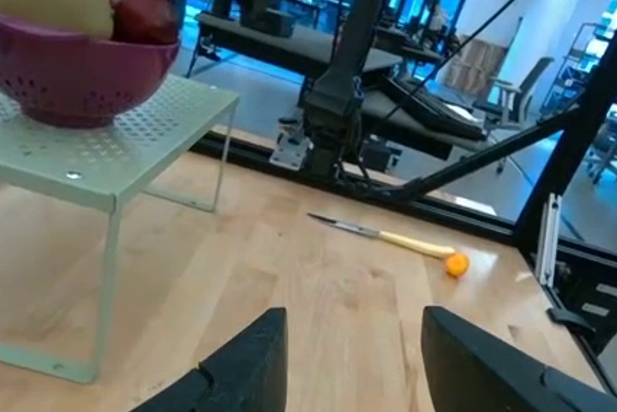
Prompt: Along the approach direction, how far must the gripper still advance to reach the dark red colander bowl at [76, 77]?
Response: 207 mm.

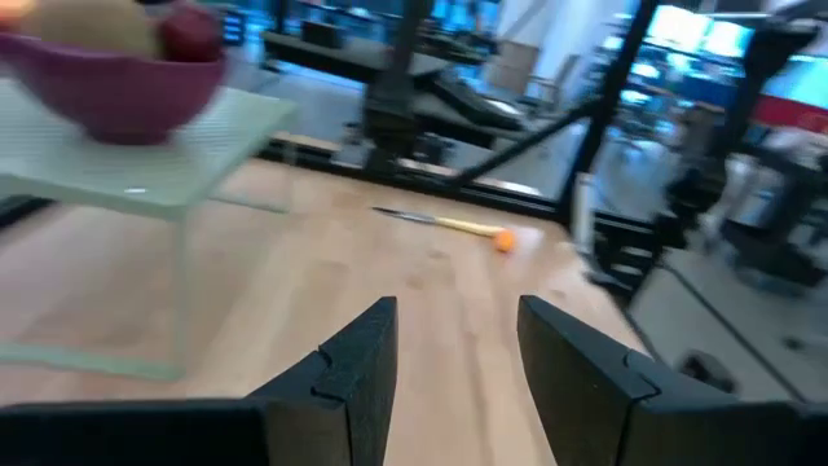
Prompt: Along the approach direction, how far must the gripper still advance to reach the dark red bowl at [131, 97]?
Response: 188 mm.

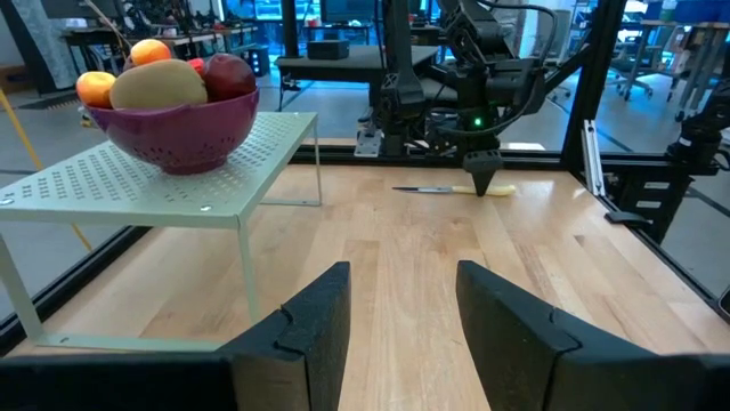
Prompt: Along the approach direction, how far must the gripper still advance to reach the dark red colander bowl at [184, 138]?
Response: 206 mm.

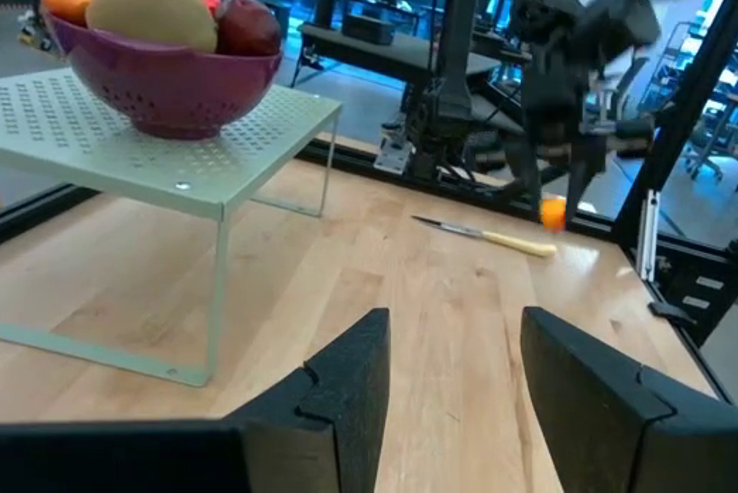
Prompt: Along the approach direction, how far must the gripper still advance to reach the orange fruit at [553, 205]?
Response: 331 mm.

